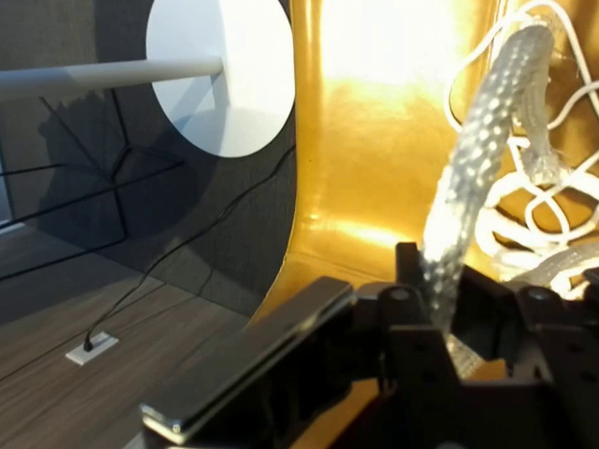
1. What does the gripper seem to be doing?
It seems to be gripping or handling a braided, silvery-grey cord.
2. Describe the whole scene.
A black gripper reaches over a shiny golden-yellow surface, with a braided grey cord between its jaws and tangled white cords to the right. On the left are a dark grey floor area, a white round base with a pole, and thin black bars. A black cable runs to a small white plate on a wood-look floor at the lower left.
3. Point 349,173 is how far from the camera (m)?
roughly 0.59 meters
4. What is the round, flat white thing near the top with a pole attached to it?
It looks like the base of a white stand or pedestal table.
5. For this image, determine the depth of the outlet plate at 99,345. Use m.
roughly 1.74 meters
